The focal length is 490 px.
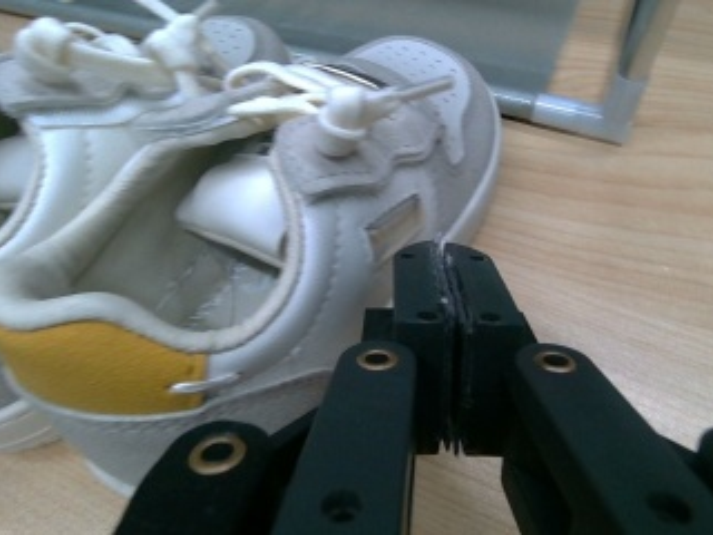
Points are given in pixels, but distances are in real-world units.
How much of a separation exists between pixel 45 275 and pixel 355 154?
63mm

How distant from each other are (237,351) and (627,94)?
0.154 m

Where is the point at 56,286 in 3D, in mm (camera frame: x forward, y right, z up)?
(97, -57, -4)

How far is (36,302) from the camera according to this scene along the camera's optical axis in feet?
0.261

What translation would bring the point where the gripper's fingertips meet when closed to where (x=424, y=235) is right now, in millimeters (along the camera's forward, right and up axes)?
(-3, -3, 16)

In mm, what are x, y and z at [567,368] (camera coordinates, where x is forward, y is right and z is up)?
(69, 31, -15)

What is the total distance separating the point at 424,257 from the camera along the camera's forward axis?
98 mm

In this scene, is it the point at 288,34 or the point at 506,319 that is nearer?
the point at 506,319

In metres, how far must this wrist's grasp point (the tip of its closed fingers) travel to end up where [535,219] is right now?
0.067

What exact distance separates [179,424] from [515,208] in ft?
0.405

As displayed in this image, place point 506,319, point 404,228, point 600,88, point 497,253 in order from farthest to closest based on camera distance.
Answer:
1. point 600,88
2. point 497,253
3. point 404,228
4. point 506,319

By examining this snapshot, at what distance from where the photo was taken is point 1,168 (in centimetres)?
13.7

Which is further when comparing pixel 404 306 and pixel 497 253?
pixel 497 253

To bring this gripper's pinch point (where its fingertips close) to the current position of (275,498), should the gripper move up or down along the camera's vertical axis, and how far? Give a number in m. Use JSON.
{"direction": "down", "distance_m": 0.019}

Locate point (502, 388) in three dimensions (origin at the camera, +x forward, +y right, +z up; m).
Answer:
(0.076, 0.024, -0.019)

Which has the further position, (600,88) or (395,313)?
(600,88)

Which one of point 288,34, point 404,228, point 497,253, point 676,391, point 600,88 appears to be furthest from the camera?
point 288,34

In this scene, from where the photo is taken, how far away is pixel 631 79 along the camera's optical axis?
0.154m

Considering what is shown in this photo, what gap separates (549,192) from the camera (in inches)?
6.42

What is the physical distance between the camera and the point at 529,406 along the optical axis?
64 millimetres

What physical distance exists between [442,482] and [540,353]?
0.059m

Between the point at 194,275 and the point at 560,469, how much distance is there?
109 mm

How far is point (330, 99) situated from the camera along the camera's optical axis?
3.35 inches

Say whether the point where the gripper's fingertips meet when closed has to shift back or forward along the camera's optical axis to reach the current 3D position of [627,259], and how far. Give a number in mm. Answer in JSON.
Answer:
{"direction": "forward", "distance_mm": 33}

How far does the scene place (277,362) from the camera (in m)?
0.089

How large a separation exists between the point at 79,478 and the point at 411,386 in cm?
11.2

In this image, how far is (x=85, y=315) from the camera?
76 mm
